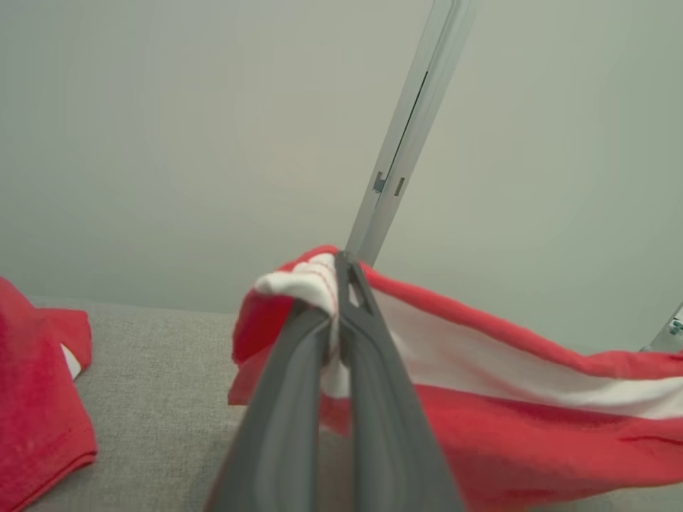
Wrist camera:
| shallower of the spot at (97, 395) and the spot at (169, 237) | The spot at (97, 395). |
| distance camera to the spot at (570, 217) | 785 mm. |
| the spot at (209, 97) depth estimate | 476 mm. |
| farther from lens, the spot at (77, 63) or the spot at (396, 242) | The spot at (396, 242). |
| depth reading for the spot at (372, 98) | 551 mm. |
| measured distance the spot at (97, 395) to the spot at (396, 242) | 565 mm. |
